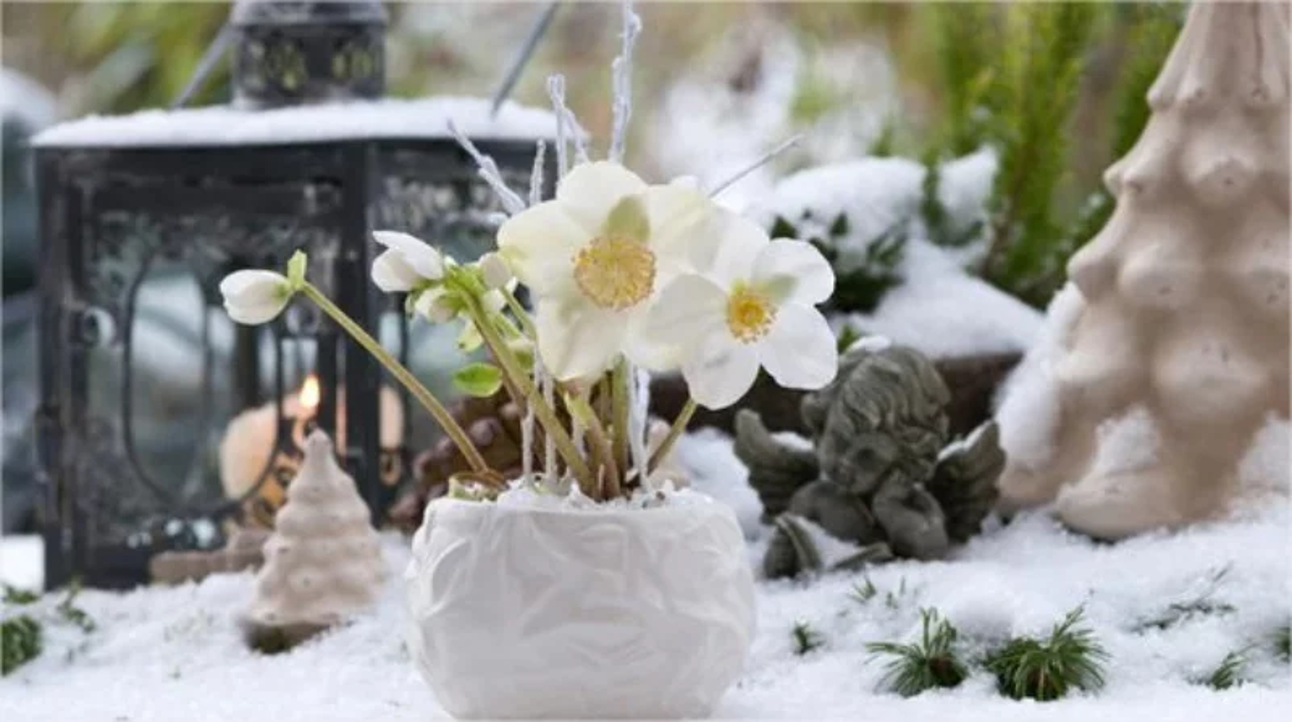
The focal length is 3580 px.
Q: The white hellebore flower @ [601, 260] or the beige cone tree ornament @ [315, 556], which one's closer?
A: The white hellebore flower is closest.
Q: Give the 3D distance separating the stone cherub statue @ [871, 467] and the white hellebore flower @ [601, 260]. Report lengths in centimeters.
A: That's roughly 36.4 centimeters.
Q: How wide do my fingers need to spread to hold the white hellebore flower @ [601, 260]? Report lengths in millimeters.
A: About 71 millimeters, judging by the image.
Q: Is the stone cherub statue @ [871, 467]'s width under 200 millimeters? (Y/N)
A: Y.
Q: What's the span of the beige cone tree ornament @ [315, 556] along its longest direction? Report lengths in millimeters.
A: Around 93 millimeters long.
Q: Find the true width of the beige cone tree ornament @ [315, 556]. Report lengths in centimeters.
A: 5.5 centimeters, roughly.
